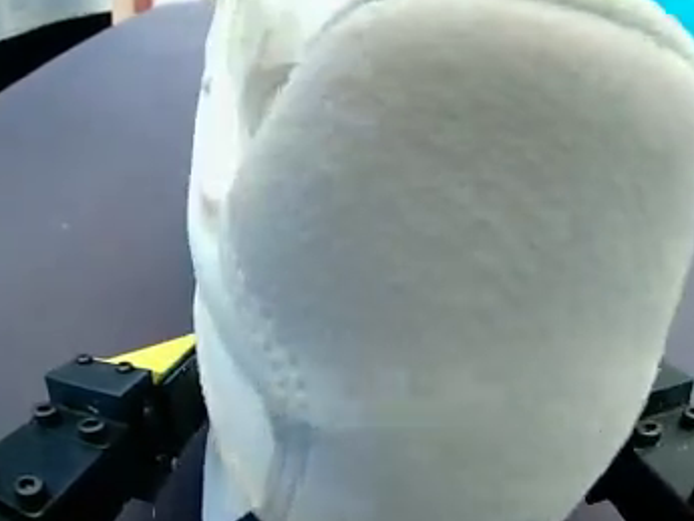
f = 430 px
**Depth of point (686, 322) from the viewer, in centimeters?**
14.9 cm

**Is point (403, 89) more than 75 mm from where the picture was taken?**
no

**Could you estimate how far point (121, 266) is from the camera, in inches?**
6.7 in

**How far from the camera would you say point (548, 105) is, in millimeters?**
32 mm

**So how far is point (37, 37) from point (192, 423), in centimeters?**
102.8 cm

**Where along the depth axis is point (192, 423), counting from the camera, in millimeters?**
94 mm

